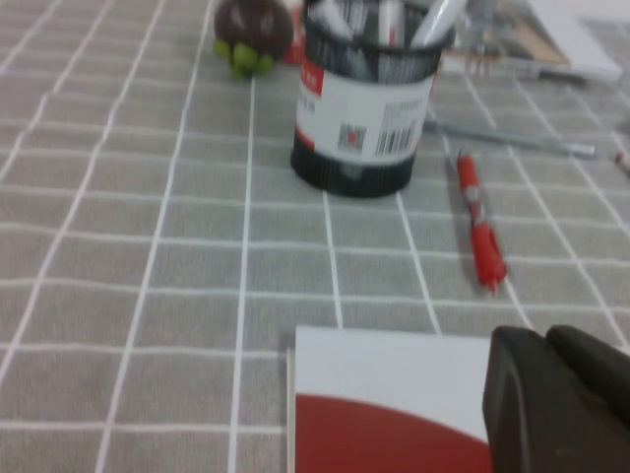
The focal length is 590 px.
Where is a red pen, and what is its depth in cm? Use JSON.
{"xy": [490, 266], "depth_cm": 32.0}
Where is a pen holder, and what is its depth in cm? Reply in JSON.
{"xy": [364, 89], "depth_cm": 32.6}
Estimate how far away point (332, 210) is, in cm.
36.0
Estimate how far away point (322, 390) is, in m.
0.253
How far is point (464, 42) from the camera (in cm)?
54.8
